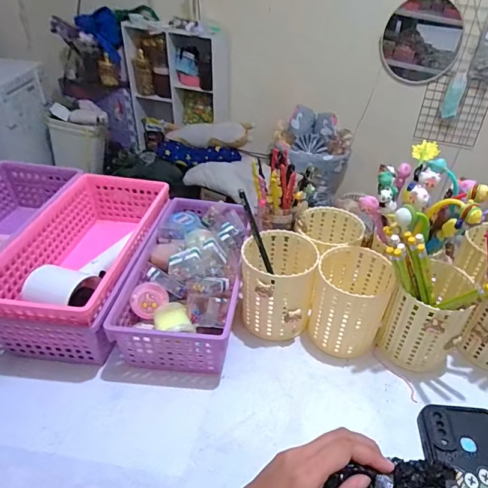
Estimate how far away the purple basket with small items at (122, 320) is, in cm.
47.7
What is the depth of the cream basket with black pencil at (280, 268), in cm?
45.8
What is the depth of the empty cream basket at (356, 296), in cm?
45.7
